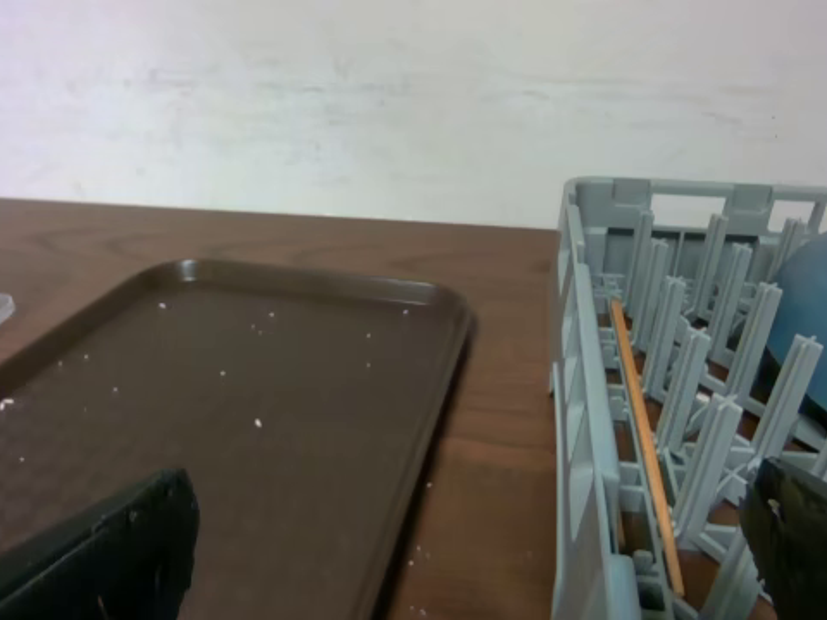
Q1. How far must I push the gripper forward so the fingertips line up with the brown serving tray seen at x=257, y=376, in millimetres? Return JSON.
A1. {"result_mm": 259}

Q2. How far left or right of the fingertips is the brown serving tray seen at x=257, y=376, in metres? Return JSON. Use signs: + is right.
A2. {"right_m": -0.143}

